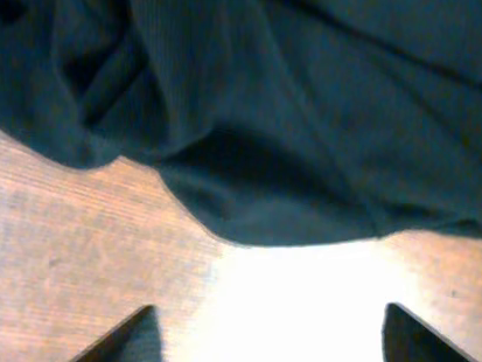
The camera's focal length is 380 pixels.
Prompt: Operator check: the black garment near x=344, y=109 left or right of TCP? Reply in plain English.
Response: Confirmed: right.

Prompt: Measured only along the gripper's pointing direction, how far away from the fingertips is the black garment near x=344, y=109? [inches] Reply in plain English.
Response: Roughly 4.0 in.

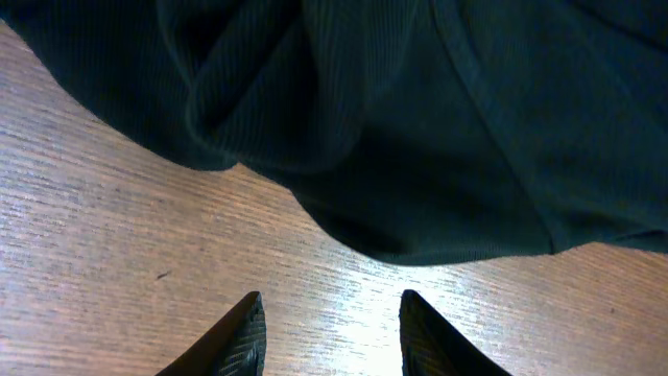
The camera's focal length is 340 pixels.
Prompt: Operator check: the black garment near x=453, y=120 left or right of TCP? Reply in plain English.
Response: Confirmed: right.

Prompt: Measured only along the gripper's pointing direction, how far away from the fingertips is the black garment near x=453, y=120? [inches] Reply in plain English.
Response: Roughly 2.0 in.

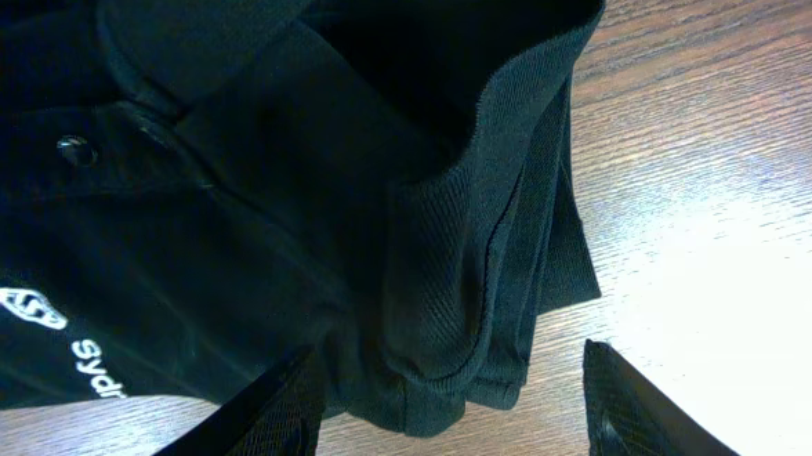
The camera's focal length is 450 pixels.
Prompt: Operator check: the garment near x=286, y=125 left or right of TCP? Reply in plain English.
Response: Confirmed: left.

Prompt: Measured only along the gripper's pointing direction, how far away from the fingertips is the garment near x=286, y=125? [inches] Reply in plain English.
Response: Roughly 2.7 in.

